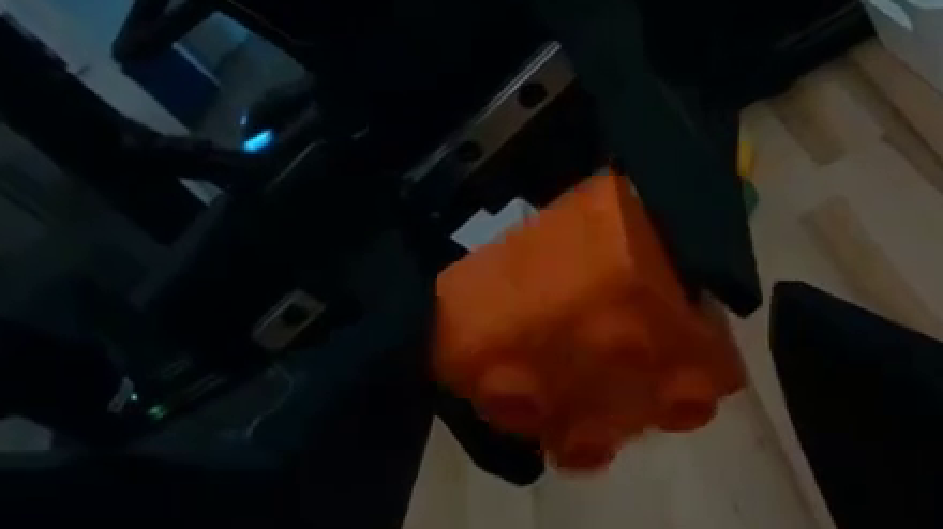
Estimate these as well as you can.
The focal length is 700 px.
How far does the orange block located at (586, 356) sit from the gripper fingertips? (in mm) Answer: 22 mm.
